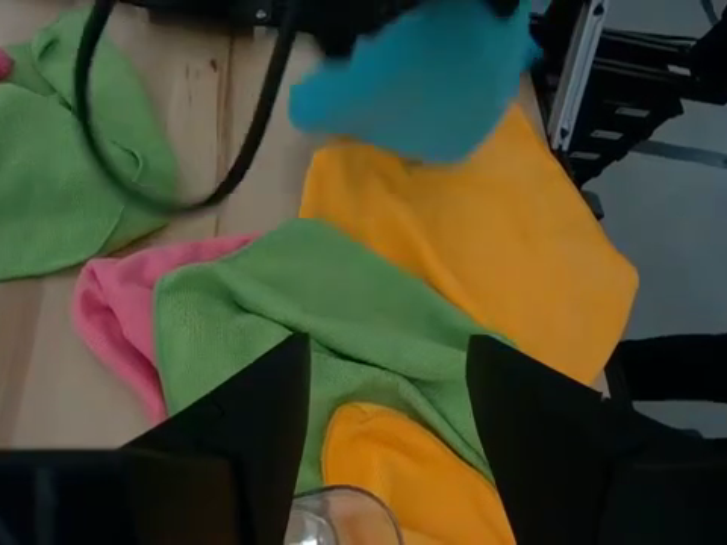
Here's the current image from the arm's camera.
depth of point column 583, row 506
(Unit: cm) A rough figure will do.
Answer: 6
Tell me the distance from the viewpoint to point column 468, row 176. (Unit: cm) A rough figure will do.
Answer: 46
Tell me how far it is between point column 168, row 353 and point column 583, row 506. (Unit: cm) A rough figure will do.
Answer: 27
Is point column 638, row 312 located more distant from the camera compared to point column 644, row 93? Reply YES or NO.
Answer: YES
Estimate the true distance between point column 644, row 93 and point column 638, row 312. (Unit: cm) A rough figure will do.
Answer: 112
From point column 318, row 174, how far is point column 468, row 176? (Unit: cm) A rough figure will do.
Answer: 15
